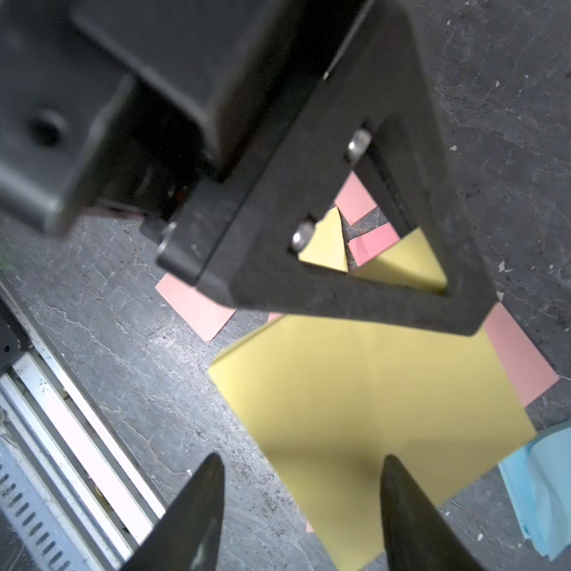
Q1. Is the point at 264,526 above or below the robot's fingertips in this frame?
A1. Below.

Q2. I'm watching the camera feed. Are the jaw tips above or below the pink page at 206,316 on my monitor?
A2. Below.

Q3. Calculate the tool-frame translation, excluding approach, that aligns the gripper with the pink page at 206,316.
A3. Left 9.7 cm, down 7.3 cm.

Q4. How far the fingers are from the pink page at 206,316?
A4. 23.3 cm.

